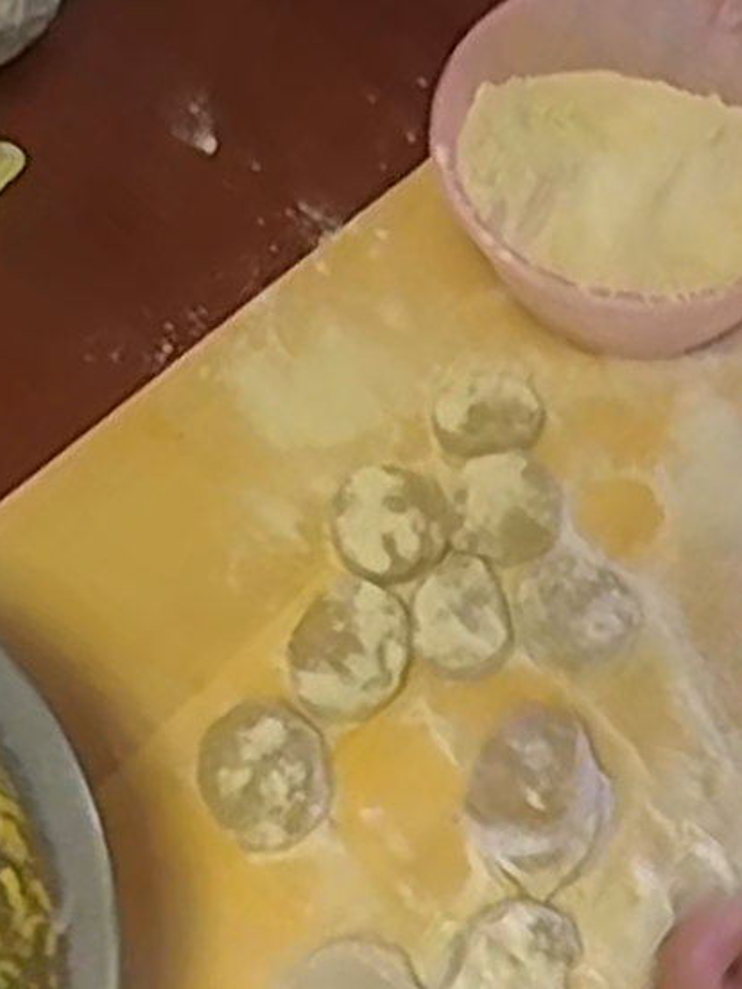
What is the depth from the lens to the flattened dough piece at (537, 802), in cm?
44.6
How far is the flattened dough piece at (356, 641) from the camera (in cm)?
47.5
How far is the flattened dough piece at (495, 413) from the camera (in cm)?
51.9
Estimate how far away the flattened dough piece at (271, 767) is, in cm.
45.7
